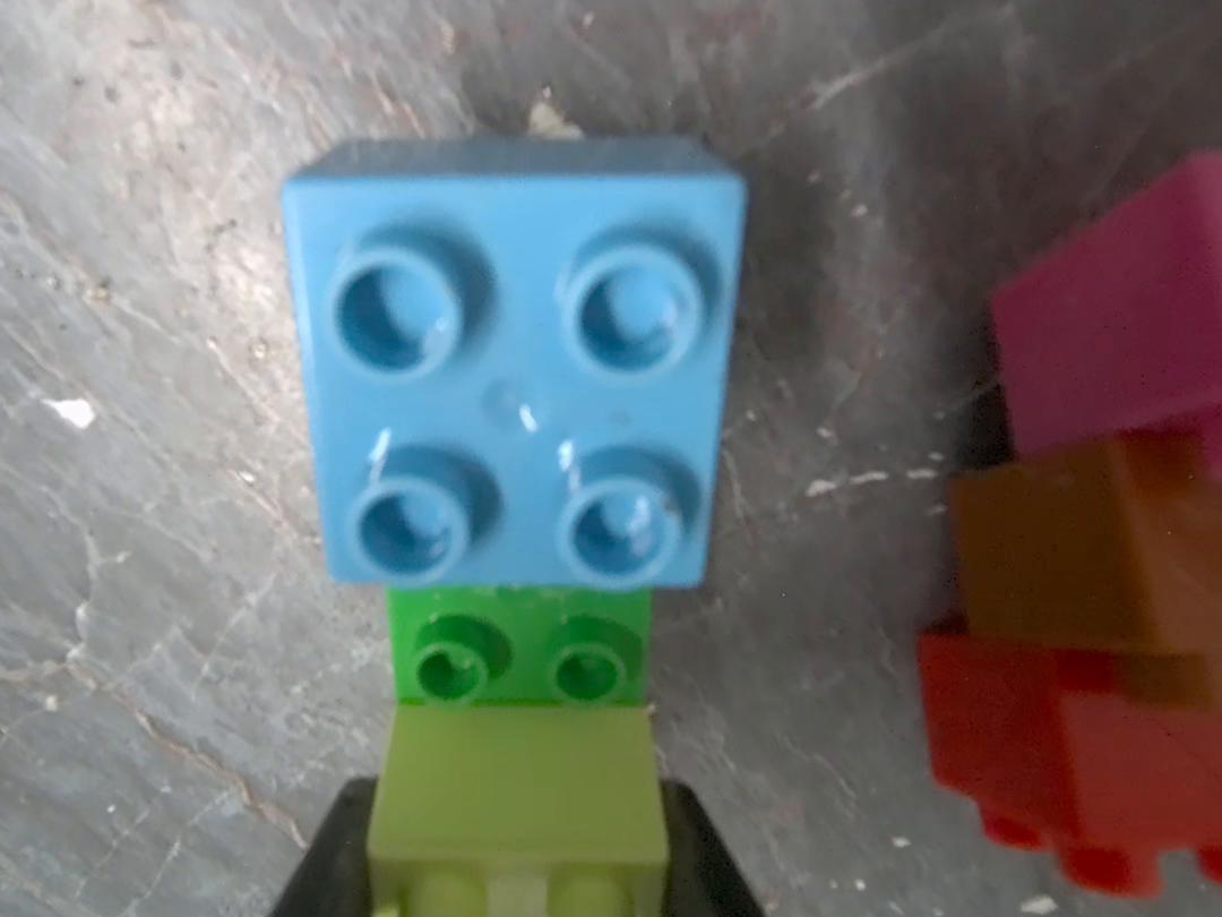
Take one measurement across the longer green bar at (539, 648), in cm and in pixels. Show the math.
Physical size ≈ 3.0 cm
Opposite edges: (392, 648), (647, 648)
Size in the image = 647 - 392 = 255 px
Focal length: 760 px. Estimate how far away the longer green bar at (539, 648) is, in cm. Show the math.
Distance from the camera = focal length × physical size / size in the image = 760 × 3.0 / 255 = 8.9 cm
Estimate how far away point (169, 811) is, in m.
0.132
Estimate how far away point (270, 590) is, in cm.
11.3
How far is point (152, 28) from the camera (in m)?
0.083
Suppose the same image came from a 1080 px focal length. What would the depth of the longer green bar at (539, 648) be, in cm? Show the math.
Distance from the camera = focal length × physical size / size in the image = 1080 × 3.0 / 255 = 12.7 cm
